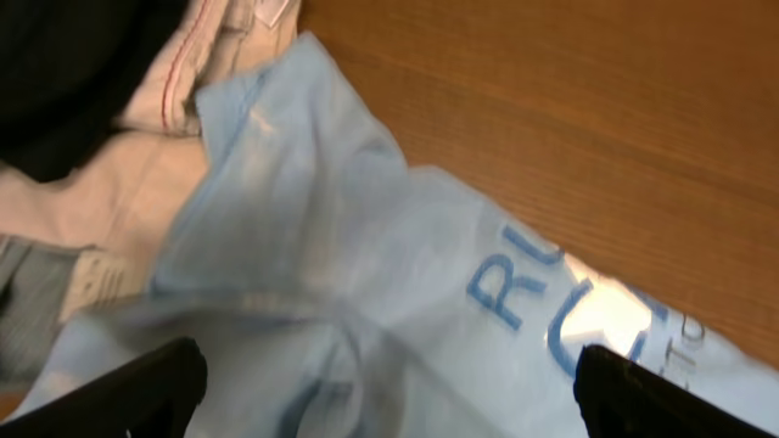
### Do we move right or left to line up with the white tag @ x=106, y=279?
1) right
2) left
2

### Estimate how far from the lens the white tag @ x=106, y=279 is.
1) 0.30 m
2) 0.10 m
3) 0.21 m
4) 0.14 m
4

